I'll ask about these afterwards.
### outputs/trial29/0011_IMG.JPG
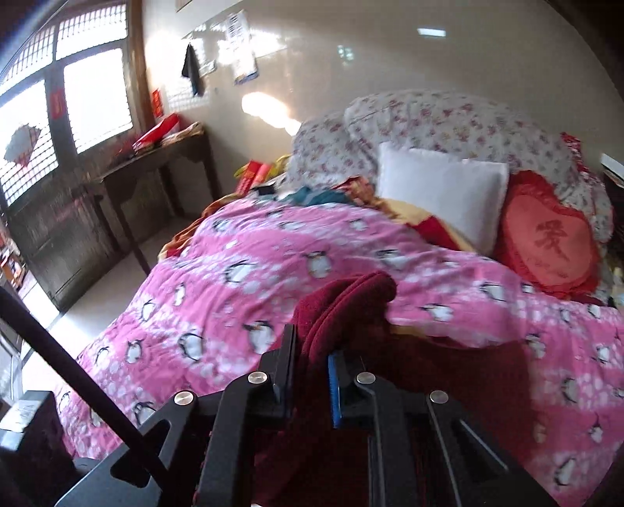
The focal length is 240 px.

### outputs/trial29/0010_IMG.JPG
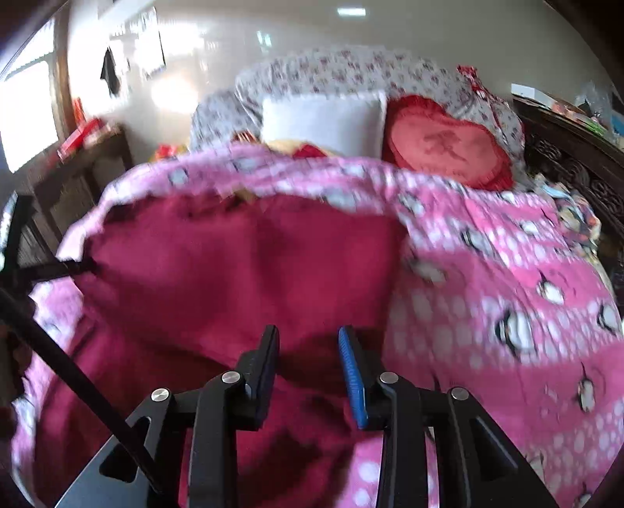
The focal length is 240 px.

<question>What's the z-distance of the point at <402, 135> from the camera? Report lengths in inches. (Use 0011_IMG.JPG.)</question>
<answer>25.1</answer>
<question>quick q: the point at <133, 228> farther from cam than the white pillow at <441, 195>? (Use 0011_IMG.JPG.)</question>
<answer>Yes</answer>
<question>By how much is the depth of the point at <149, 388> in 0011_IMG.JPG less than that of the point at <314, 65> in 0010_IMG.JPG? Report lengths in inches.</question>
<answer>13.5</answer>
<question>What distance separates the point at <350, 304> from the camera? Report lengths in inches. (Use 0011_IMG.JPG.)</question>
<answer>4.3</answer>
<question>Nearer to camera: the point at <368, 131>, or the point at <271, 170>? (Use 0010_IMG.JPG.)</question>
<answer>point at <271, 170></answer>
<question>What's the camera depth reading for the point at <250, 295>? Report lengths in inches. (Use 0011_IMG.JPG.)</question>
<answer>12.6</answer>
